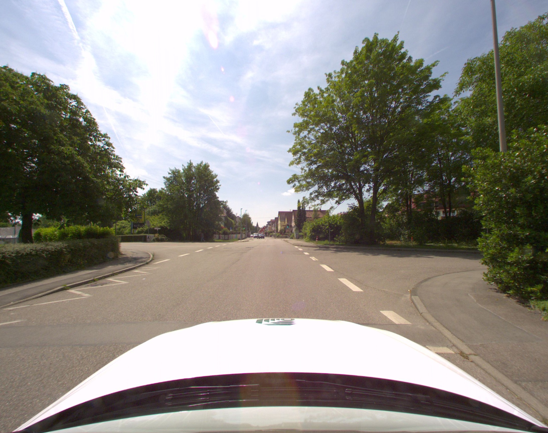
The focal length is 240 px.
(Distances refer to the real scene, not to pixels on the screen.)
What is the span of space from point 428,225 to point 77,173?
91.2 feet

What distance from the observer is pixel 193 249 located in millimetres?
20385

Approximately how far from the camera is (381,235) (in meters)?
20.2

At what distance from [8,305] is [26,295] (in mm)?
664

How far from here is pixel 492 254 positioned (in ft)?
15.4

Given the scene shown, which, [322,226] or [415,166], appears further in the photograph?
[322,226]

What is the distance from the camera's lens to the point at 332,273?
832 centimetres

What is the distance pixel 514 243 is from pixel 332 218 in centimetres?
2380

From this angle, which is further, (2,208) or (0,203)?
(0,203)

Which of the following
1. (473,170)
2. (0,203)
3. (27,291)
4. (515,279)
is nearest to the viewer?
(515,279)

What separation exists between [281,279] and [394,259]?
24.3ft

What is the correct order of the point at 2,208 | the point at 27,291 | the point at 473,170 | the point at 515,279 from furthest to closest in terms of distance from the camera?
the point at 2,208, the point at 27,291, the point at 473,170, the point at 515,279

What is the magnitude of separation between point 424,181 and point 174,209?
36115 mm

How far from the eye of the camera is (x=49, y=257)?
7.91 metres

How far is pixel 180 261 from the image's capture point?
12.4 metres

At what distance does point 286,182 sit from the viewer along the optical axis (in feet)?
72.6

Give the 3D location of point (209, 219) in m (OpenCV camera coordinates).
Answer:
(-11.59, 0.67, 42.32)

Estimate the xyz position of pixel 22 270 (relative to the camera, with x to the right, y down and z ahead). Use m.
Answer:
(-7.58, 1.62, 7.02)

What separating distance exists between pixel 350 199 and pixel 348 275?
18621mm

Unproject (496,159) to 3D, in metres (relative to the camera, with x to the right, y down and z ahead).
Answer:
(4.49, -1.13, 4.87)

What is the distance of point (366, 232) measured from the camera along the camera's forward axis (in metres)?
20.0

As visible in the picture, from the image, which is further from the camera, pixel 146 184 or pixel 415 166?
pixel 415 166

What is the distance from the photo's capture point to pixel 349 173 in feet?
59.7
